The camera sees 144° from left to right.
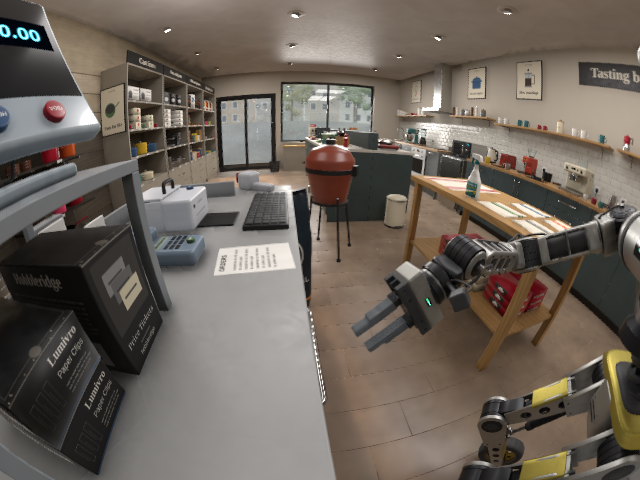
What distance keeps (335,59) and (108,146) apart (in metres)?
4.581

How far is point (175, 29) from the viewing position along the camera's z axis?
2.165 meters

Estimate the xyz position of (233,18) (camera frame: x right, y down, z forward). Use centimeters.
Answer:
(-109.6, -280.6, 223.4)

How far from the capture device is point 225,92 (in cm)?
558.6

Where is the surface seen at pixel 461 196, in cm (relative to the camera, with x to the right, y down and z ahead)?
(85.2, -26.2, 135.8)

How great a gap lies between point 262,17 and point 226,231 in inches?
131.71

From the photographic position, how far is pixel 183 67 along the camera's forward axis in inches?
158.68

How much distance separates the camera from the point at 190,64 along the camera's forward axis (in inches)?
154.74

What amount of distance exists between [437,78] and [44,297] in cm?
567.4

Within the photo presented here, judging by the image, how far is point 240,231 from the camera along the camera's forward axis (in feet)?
1.950

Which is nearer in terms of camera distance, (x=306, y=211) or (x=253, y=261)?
(x=253, y=261)

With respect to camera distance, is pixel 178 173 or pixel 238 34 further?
pixel 178 173

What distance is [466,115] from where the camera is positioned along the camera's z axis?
137.60 inches

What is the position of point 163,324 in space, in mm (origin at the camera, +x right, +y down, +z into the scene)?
(-220, 119, 299)

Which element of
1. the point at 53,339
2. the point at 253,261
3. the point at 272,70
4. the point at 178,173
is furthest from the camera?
the point at 272,70

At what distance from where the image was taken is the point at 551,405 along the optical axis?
377mm

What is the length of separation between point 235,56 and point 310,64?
5.997 ft

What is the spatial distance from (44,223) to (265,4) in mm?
3119

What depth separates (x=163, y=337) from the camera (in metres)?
0.277

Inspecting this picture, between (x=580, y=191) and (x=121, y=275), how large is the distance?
326.9cm

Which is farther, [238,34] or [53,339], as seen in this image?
[238,34]

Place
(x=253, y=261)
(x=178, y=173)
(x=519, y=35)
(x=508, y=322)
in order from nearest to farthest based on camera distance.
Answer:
(x=253, y=261) < (x=508, y=322) < (x=519, y=35) < (x=178, y=173)

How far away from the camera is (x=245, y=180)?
0.921 meters
